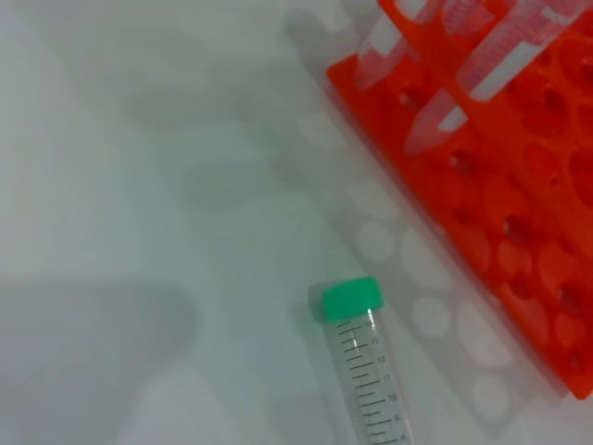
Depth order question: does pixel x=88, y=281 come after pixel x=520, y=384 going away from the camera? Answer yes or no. No.
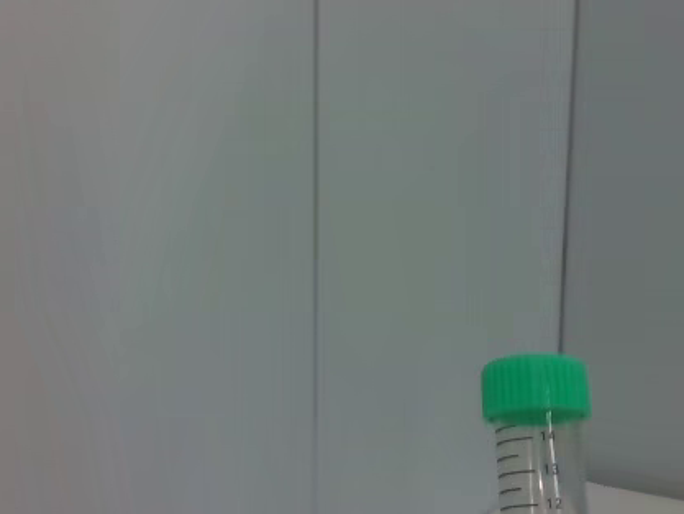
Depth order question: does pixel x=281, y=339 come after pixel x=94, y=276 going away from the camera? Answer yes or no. Yes.
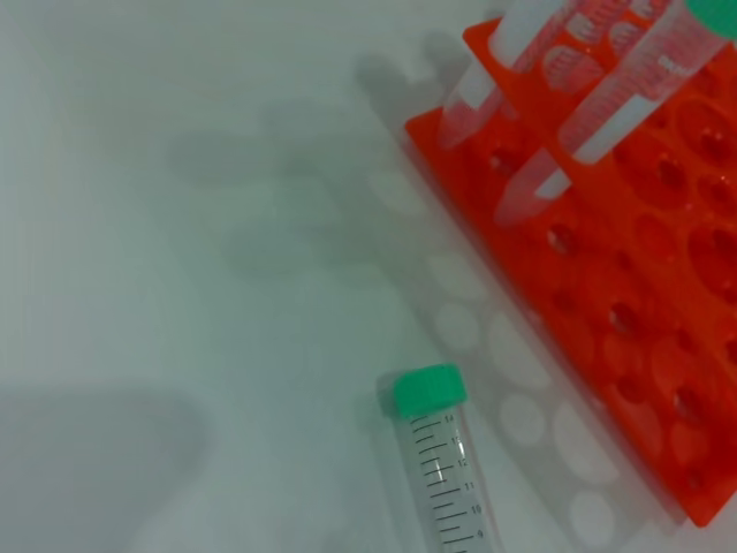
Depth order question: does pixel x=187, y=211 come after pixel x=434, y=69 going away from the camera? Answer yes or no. No.
